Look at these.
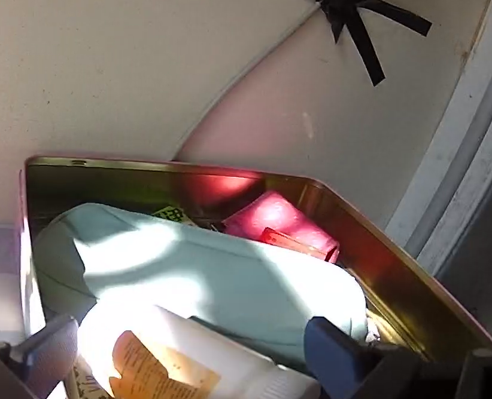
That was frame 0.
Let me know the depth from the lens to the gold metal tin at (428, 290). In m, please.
0.35 meters.
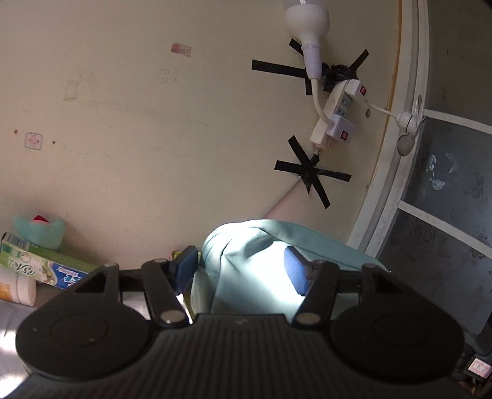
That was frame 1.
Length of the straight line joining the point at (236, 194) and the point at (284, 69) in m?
0.24 meters.
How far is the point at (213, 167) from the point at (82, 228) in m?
0.24 meters.
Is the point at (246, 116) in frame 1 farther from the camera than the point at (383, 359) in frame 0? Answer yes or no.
Yes.
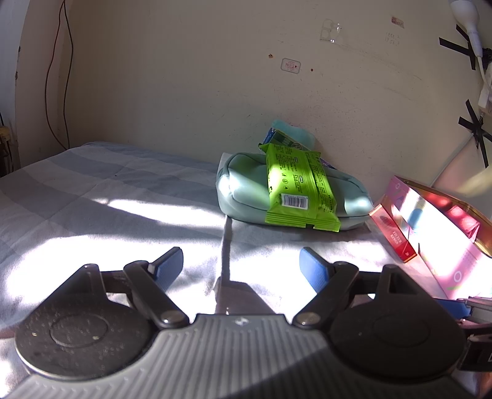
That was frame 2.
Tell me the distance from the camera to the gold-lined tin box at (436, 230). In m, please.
0.27 meters.
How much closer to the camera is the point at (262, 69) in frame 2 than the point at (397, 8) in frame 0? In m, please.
0.08 meters.
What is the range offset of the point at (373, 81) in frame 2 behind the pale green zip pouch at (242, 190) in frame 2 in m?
0.05 meters.
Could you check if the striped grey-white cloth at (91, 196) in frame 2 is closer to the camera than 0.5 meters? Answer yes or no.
Yes.
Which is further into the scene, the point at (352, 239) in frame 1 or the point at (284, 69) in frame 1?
The point at (352, 239) in frame 1.
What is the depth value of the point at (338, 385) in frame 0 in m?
0.11 meters.
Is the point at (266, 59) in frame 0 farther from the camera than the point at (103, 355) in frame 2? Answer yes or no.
Yes.
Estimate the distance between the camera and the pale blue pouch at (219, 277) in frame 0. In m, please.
0.28 meters.
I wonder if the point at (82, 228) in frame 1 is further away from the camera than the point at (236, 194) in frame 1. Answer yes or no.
No.
